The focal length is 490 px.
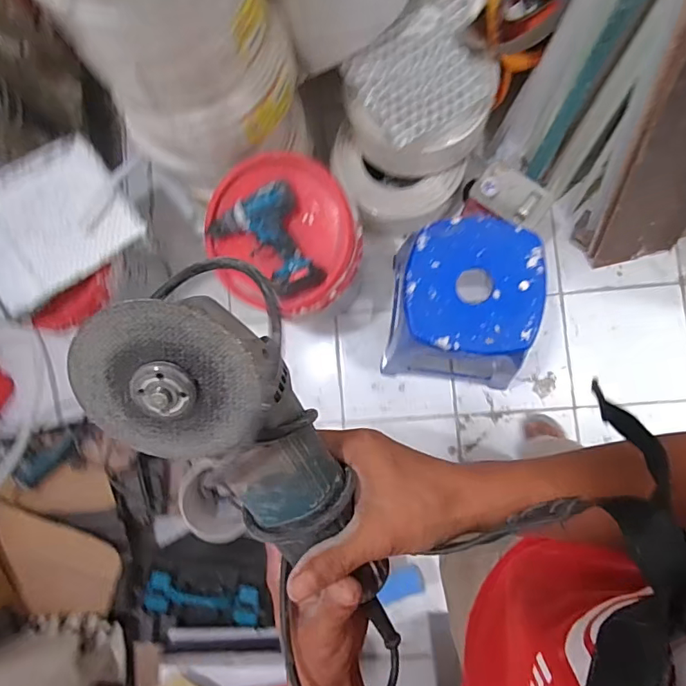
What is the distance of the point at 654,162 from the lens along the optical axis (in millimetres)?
984

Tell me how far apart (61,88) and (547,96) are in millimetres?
1216

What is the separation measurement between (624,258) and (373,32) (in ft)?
2.603

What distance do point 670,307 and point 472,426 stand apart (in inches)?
23.02

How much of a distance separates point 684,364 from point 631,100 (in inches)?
25.86

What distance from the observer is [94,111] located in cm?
128.7

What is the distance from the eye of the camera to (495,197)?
1.107 meters

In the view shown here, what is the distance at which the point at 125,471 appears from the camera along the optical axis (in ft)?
4.118

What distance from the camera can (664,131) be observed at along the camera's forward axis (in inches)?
36.30

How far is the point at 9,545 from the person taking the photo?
1.163 metres

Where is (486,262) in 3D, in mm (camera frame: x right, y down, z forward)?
(258, -145, 883)

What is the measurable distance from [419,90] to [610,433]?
95.4 centimetres

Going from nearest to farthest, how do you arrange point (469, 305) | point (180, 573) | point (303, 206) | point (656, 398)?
point (469, 305)
point (303, 206)
point (180, 573)
point (656, 398)

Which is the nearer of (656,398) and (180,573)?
(180,573)

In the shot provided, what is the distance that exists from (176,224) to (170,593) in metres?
0.970

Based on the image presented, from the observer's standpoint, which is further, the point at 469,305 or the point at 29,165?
the point at 29,165

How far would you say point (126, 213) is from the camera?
1.047 metres

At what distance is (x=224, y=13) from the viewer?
755 millimetres

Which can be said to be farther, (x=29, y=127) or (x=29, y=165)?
(x=29, y=127)

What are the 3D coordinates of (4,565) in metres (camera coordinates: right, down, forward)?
(-0.783, 0.514, 1.138)

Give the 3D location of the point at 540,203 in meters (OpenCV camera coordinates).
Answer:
(0.435, -0.309, 1.086)

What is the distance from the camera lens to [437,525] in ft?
1.027

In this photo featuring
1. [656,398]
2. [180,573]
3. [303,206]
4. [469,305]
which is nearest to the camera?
[469,305]
